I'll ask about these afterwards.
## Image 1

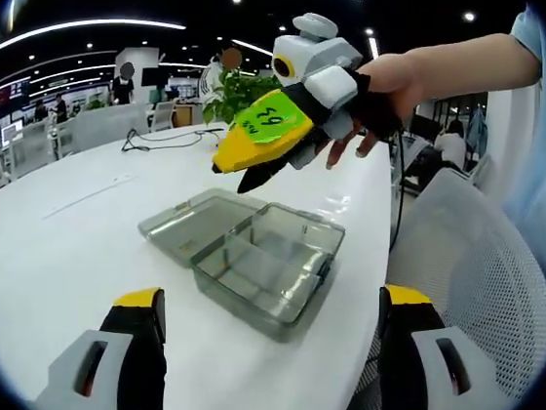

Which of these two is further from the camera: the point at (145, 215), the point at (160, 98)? the point at (160, 98)
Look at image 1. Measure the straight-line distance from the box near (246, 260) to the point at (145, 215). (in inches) 8.7 in
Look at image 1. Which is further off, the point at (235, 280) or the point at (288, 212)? the point at (288, 212)
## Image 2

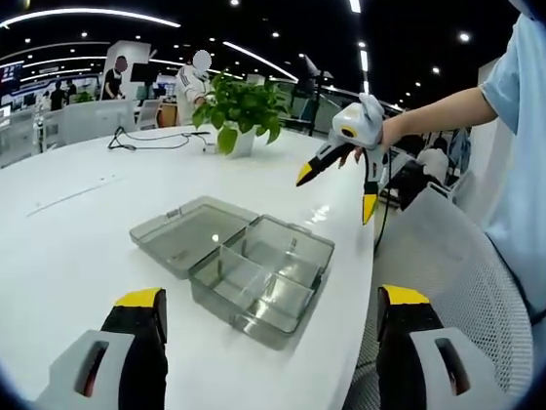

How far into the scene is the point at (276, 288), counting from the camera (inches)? 9.9 in
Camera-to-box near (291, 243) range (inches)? 12.3 in
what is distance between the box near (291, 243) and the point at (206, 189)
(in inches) 10.2 in
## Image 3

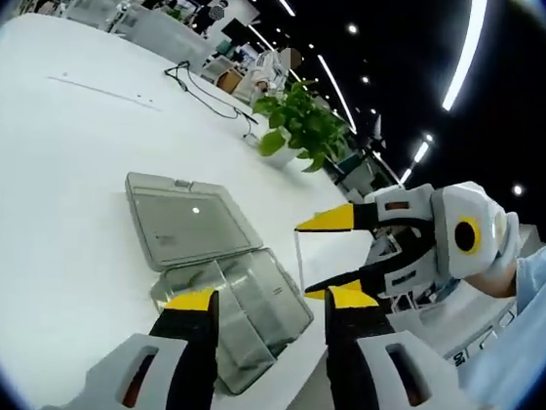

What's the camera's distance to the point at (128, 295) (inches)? 5.5 in
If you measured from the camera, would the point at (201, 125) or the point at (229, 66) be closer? the point at (201, 125)
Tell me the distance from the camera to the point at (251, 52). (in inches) 166.3 in
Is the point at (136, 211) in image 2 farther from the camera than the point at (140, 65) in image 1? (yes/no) no
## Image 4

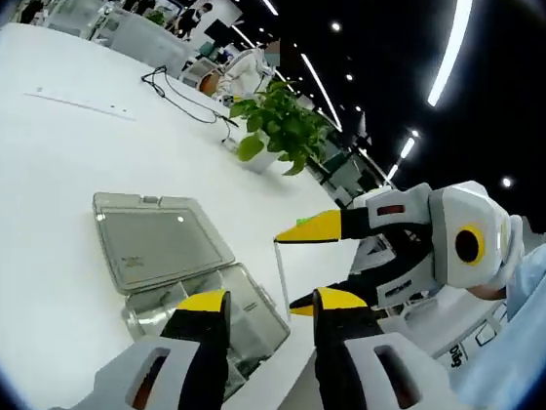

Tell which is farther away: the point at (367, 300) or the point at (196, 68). the point at (196, 68)
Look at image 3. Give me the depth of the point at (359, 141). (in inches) 86.0 in
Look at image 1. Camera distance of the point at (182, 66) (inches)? 171.2 in
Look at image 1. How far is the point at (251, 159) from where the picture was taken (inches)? 3.6 in
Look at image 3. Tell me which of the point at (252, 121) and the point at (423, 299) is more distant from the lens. the point at (423, 299)
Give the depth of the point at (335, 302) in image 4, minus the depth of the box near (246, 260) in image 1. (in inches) -5.9 in
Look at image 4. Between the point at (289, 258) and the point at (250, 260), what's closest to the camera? the point at (250, 260)
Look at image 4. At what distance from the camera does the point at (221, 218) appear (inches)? 15.4 in
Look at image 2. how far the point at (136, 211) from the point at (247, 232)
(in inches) 8.8 in
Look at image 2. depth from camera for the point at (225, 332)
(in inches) 7.1 in
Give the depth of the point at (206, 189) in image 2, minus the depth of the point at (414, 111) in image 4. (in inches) -104.7 in
